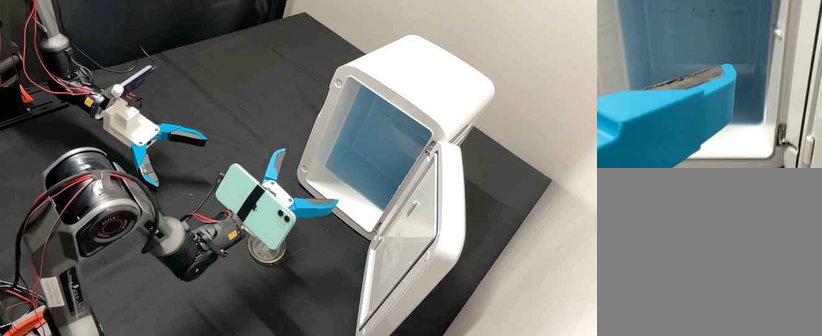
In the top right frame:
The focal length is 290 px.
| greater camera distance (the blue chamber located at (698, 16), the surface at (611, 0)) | The blue chamber located at (698, 16). |
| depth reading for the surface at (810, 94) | 30 centimetres. |
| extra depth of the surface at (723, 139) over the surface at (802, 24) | 12 centimetres. |
